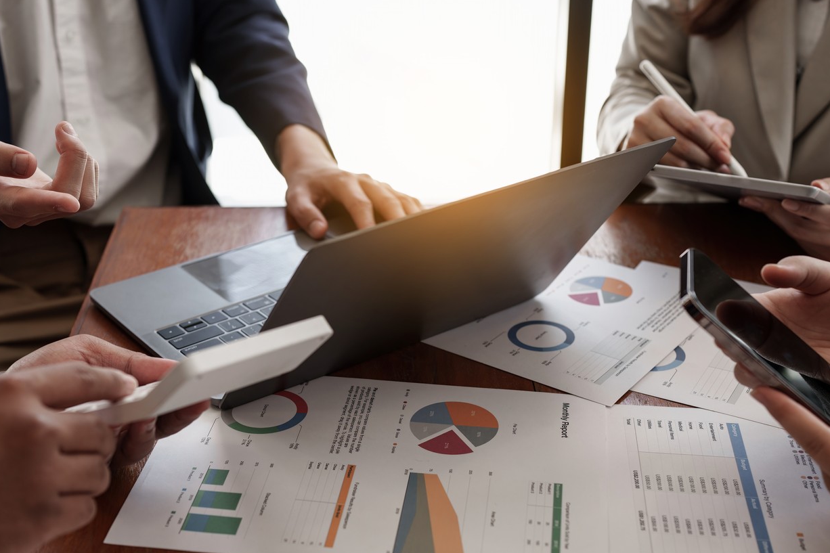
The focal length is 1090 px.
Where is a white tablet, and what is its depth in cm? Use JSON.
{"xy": [215, 371], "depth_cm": 49.1}
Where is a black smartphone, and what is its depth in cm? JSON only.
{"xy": [769, 346], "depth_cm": 64.7}
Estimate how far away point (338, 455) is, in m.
0.646
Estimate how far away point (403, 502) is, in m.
0.608
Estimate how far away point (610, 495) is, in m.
0.616
